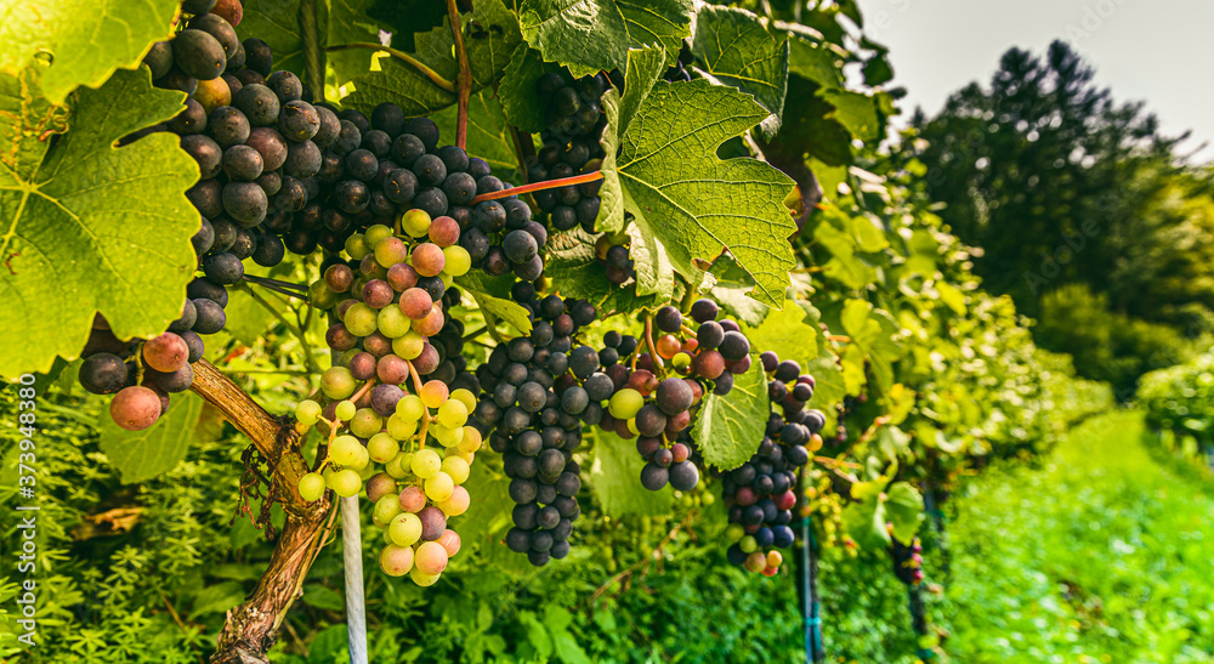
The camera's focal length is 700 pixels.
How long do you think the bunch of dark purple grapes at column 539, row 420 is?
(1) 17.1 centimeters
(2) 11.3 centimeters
(1) 17.1 centimeters
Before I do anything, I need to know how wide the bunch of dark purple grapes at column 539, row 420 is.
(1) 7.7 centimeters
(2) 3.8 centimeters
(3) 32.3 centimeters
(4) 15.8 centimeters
(1) 7.7 centimeters
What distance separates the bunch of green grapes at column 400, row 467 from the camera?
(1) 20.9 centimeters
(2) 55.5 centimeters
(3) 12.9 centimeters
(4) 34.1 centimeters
(4) 34.1 centimeters
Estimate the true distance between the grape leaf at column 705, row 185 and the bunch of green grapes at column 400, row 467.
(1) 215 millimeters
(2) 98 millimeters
(1) 215 millimeters
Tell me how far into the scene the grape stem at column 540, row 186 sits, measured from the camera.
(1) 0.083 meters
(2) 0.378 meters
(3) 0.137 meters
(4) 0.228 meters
(2) 0.378 meters
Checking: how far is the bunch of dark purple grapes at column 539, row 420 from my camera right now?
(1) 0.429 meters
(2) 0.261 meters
(1) 0.429 meters
